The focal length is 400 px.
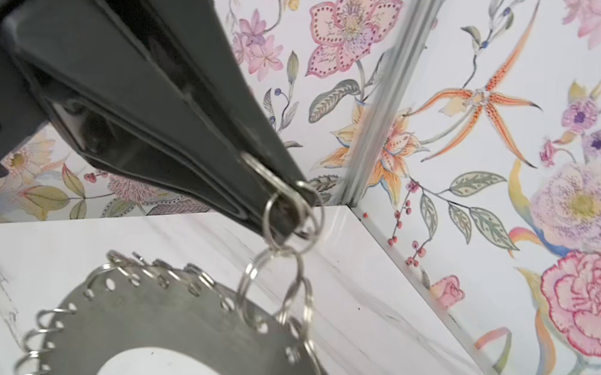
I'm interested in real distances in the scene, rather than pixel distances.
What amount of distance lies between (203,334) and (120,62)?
0.243 ft

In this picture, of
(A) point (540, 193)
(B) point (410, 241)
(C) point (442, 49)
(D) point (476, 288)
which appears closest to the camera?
(A) point (540, 193)

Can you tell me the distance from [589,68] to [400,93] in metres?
0.291

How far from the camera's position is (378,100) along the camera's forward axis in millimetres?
801

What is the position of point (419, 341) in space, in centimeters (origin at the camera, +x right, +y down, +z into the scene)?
(16.8, 21.2, 59.5)

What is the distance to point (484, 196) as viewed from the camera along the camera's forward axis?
0.657 meters

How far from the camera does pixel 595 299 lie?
21.03 inches

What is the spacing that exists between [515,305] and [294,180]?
612 millimetres

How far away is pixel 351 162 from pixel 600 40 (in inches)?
16.33

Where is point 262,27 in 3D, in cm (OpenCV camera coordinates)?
(-6.3, -22.6, 63.6)

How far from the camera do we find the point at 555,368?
0.562 metres

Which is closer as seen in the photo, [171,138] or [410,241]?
[171,138]

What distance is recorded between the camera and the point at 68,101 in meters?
0.098

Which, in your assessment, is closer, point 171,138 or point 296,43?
point 171,138

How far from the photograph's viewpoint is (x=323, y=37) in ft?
2.264

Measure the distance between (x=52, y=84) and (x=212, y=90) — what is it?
4.1cm

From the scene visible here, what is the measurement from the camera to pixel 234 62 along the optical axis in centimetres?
10.3

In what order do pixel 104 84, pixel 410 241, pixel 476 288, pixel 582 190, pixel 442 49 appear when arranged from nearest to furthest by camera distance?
pixel 104 84
pixel 582 190
pixel 476 288
pixel 442 49
pixel 410 241

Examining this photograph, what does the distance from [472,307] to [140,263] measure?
0.650 meters

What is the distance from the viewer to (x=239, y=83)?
0.338 feet

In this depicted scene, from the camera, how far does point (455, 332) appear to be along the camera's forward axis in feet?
2.159

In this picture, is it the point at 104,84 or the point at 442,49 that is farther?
the point at 442,49

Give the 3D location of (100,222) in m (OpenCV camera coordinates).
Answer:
(-0.318, 0.051, 0.591)
